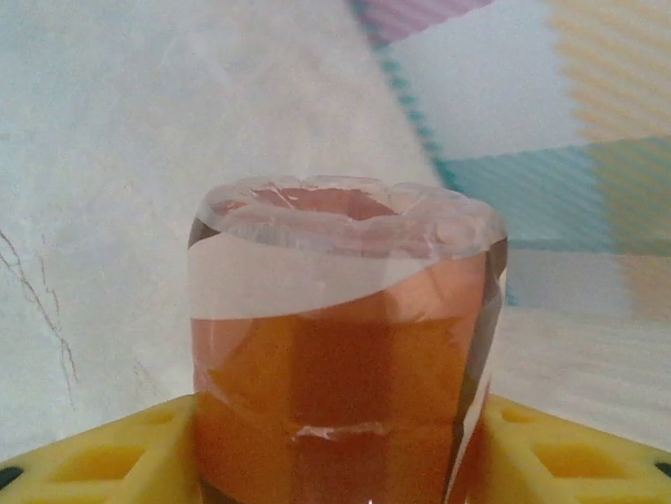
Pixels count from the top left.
Figure out whether the spot at x=75, y=164 or the spot at x=553, y=14 is nearer the camera.
the spot at x=75, y=164
Is the spot at x=442, y=384 less than 20 centimeters out from the lens? Answer yes or no.
yes
Given 4 centimeters, is the spot at x=79, y=461 nearer the camera than that? Answer yes or no.
no
I'd like the distance from the camera to the spot at x=384, y=305.
6.1 centimeters
how far is it the spot at x=79, y=461 to the spot at x=384, y=305
5.5 centimeters
If you stretched a string from the spot at x=442, y=384 straight to the spot at x=75, y=164, how long would it be?
14.2 centimeters
How far does the spot at x=157, y=433 lie from the point of view of this shot?
7.2 centimeters
